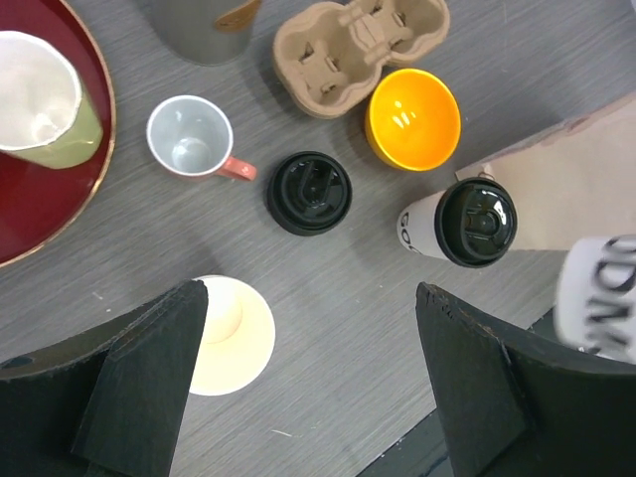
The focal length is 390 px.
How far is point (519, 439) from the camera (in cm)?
7.5
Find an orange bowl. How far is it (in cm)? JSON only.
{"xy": [413, 119], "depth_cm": 45.9}
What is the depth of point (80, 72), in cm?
37.2
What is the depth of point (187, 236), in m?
0.409
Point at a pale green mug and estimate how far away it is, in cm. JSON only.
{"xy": [50, 123], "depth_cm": 29.7}
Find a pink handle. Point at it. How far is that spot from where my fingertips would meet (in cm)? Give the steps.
Where the fingertips would meet: at (310, 288), depth ≈ 14.9 cm
Pink handle: at (235, 168), depth ≈ 35.6 cm
Ahead = object depth - fingertip depth = 35.6 - 14.9 = 20.7 cm
Right of the fingertips ≈ -7.3 cm
Down from the fingertips ≈ -8.4 cm
Straight-line distance = √(ahead² + right² + down²) = √(20.7² + (-7.3)² + (-8.4)²) = 23.5 cm
